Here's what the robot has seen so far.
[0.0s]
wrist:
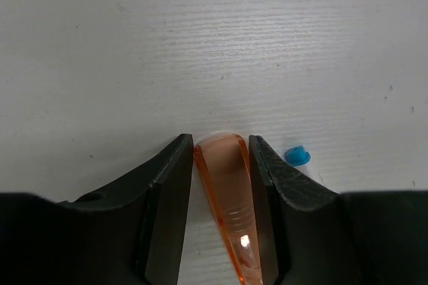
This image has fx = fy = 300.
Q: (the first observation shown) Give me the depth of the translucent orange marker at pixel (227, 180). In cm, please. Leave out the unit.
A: 15.4
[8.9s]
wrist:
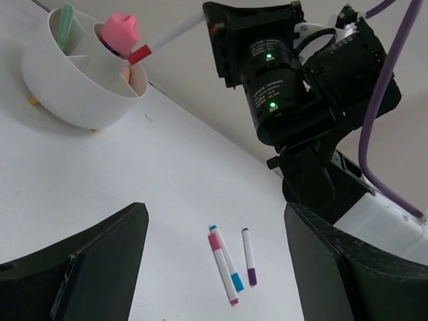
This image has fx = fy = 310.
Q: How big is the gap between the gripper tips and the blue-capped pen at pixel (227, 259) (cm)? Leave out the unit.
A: 41.0
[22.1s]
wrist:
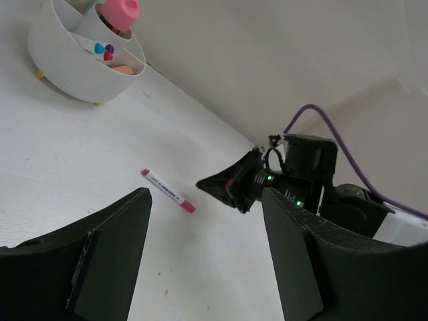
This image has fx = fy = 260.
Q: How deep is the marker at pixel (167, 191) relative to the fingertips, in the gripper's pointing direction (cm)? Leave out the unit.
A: 17.4
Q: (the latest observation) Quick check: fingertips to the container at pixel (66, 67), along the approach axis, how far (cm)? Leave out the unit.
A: 24.1
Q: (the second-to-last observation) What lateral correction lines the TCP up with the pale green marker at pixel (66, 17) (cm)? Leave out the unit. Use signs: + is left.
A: 19.6
